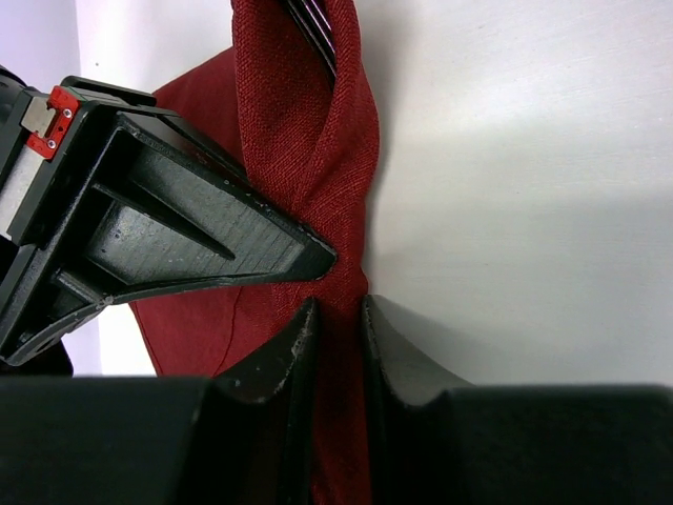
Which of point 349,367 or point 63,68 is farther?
point 63,68

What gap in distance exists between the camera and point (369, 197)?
15.0 cm

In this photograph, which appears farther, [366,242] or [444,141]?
[366,242]

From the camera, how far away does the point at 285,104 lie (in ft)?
0.450

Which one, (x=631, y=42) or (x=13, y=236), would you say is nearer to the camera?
(x=631, y=42)

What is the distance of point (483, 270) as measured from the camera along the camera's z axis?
0.392 ft

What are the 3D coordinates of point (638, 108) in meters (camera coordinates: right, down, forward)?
(0.065, -0.032, 0.089)

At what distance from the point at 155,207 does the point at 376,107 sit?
0.272ft

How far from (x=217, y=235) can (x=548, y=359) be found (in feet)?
0.354

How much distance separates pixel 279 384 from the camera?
76mm

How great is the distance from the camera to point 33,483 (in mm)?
29

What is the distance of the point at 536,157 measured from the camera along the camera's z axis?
106 millimetres

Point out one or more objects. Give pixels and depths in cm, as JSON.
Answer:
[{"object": "napkin", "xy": [300, 126], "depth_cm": 13.9}]

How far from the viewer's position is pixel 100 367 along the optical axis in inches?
19.95

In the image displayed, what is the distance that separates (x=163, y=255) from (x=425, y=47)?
0.361 ft

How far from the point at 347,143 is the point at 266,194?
33 mm

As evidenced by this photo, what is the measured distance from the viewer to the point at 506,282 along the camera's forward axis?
0.115 metres

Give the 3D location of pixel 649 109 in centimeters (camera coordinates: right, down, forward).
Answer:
(6.6, -3.1, 8.8)
